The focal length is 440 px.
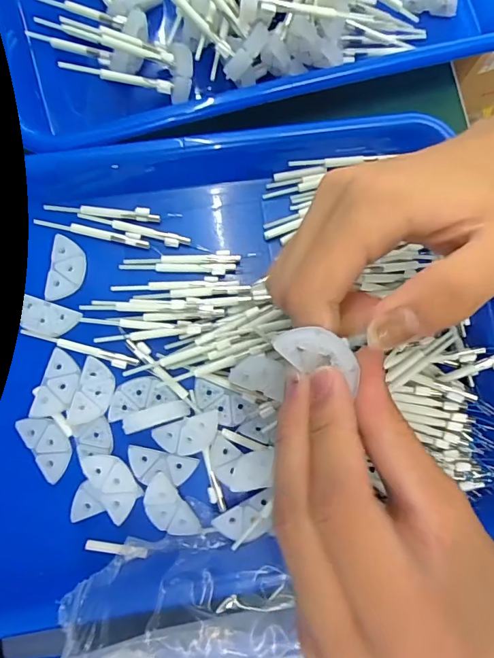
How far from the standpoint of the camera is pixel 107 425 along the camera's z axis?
25.0 centimetres

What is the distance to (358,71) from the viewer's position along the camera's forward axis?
0.265 meters

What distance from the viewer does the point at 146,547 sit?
0.242 metres

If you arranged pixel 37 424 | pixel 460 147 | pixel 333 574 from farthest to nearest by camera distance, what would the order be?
pixel 37 424, pixel 460 147, pixel 333 574

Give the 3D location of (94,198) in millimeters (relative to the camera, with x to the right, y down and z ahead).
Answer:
(-93, -80, 269)

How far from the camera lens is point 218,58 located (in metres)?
0.259

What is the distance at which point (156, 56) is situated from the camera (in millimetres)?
262

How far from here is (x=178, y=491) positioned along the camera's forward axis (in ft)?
0.809

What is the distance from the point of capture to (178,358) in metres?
0.253

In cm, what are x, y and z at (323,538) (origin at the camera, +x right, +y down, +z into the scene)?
(2.4, 6.4, 13.5)

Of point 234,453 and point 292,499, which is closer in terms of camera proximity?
point 292,499

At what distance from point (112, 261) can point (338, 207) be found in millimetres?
153

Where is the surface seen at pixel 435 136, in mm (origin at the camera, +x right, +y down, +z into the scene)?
(116, -118, 269)

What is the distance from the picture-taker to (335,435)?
143 millimetres

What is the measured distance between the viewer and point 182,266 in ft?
0.878

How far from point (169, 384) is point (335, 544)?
0.142 meters

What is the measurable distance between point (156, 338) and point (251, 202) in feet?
0.342

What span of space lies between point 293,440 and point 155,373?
0.124m

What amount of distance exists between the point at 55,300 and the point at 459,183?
0.708 ft

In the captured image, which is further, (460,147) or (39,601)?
(39,601)

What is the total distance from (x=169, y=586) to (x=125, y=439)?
0.258 feet

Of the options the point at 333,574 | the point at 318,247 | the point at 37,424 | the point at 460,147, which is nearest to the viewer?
the point at 333,574

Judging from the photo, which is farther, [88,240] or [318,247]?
[88,240]
